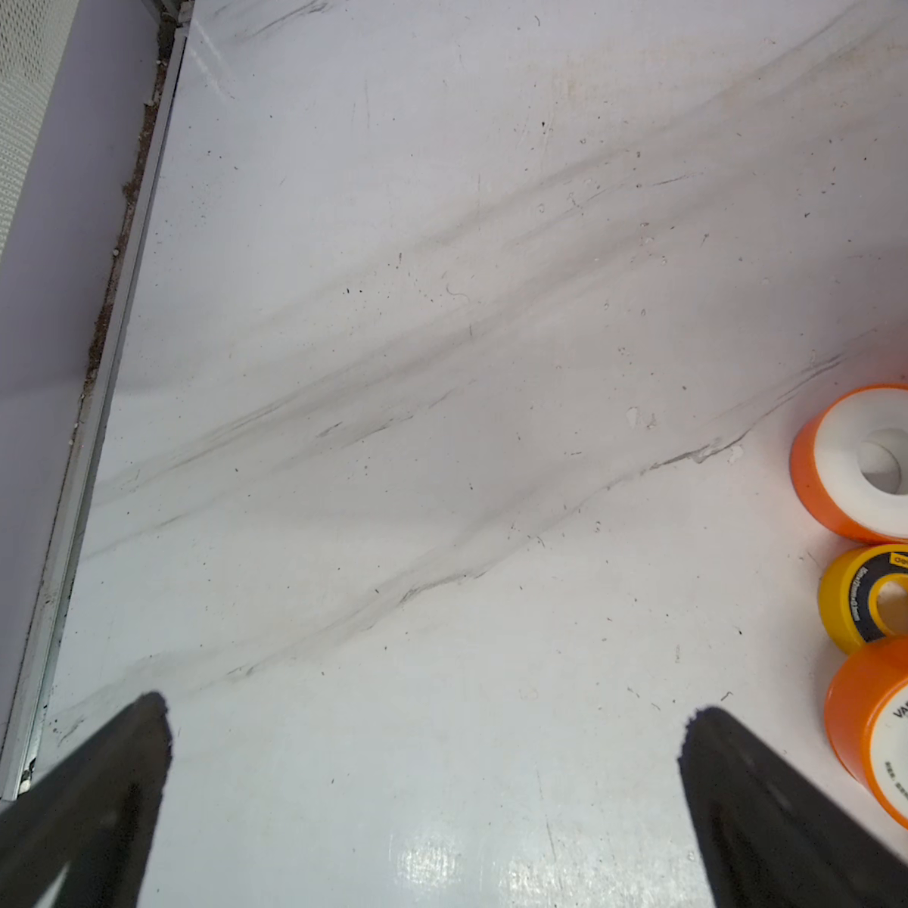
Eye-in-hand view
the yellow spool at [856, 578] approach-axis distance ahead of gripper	12.4 cm
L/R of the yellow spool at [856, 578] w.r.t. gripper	Right
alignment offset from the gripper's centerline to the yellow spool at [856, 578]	19.3 cm to the right, 7.1 cm down
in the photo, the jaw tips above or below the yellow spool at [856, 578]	Below
